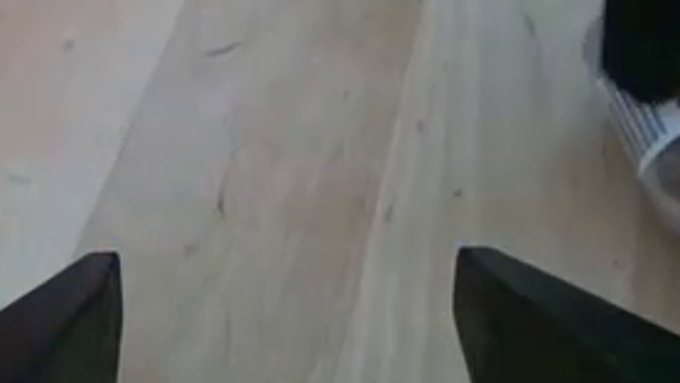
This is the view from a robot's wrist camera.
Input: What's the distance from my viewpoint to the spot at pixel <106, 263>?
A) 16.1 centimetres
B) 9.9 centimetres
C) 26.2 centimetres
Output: B) 9.9 centimetres
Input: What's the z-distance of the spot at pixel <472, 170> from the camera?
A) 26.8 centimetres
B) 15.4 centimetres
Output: B) 15.4 centimetres
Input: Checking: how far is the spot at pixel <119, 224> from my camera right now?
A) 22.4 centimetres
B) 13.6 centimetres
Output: B) 13.6 centimetres
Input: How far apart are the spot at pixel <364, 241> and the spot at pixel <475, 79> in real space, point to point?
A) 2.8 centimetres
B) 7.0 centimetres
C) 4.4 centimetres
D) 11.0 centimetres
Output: C) 4.4 centimetres
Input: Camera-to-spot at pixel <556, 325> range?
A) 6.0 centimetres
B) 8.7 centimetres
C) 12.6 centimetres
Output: B) 8.7 centimetres
